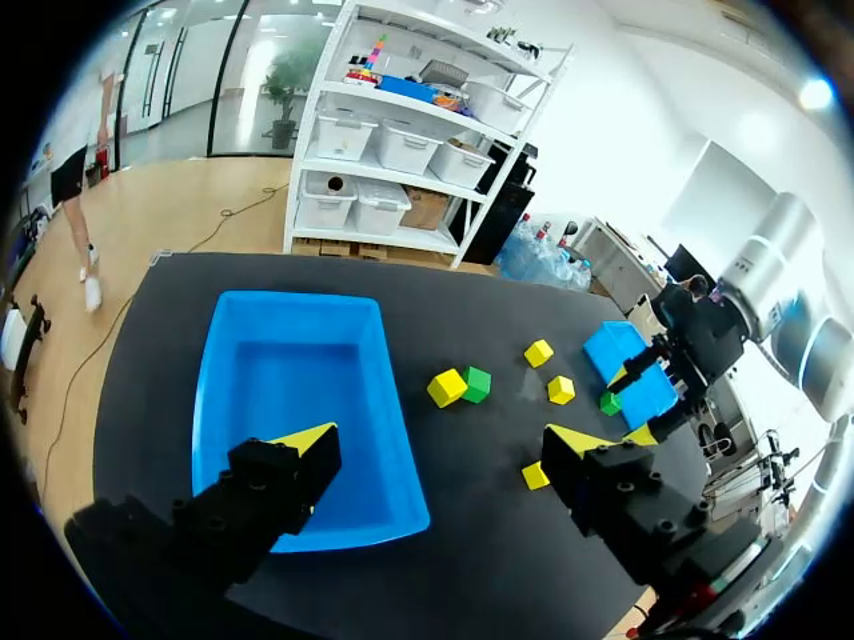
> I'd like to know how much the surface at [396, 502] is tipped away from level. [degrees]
About 85°.
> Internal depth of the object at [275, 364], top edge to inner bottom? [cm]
About 6.6 cm.
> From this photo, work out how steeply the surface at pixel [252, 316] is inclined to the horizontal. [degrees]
About 88°.
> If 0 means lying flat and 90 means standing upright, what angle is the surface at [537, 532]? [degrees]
About 0°.
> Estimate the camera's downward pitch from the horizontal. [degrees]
About 42°.
